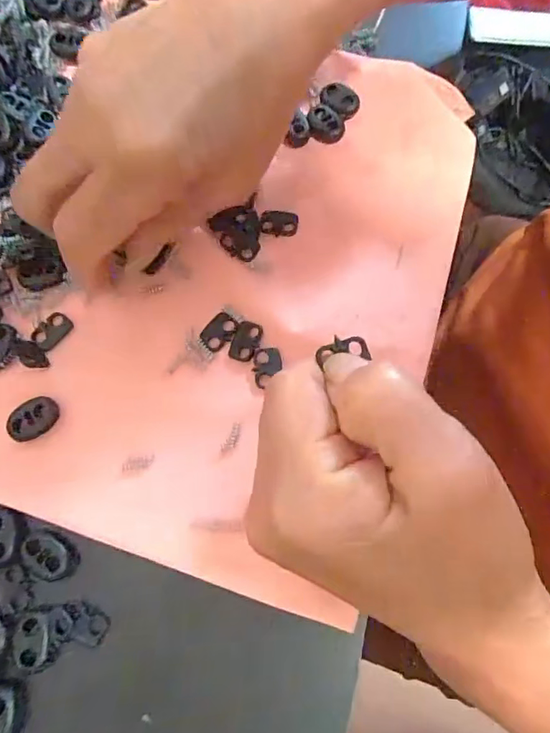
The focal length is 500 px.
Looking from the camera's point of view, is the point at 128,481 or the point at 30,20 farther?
the point at 30,20

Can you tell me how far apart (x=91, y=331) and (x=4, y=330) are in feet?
0.125

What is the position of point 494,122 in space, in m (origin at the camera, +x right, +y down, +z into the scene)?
(0.260, -0.289, 0.586)

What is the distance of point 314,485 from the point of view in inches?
5.13

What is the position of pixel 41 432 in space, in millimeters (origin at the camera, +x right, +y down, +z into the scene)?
(-98, 28, 207)

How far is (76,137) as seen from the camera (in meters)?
0.176

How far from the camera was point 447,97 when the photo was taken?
0.249 m

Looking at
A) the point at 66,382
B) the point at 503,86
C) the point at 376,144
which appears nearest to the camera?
the point at 66,382

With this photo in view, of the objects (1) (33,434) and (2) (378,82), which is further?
(2) (378,82)

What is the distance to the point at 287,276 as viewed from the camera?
228mm

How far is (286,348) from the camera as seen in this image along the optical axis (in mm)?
217

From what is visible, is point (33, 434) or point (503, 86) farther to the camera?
point (503, 86)

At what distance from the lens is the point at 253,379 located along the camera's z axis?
21.6 centimetres

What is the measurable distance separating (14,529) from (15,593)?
0.024 m

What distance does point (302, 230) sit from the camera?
0.237 m

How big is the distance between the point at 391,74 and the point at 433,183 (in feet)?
0.207

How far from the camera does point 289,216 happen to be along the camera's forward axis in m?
0.239

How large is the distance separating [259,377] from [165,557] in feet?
0.268

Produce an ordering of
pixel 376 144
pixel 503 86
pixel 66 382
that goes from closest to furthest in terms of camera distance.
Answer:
pixel 66 382, pixel 376 144, pixel 503 86

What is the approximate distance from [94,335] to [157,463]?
0.212 ft

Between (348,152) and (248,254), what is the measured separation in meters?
0.076

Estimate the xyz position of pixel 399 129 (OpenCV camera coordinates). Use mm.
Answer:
(63, -120, 250)

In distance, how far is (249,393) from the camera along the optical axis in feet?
0.699
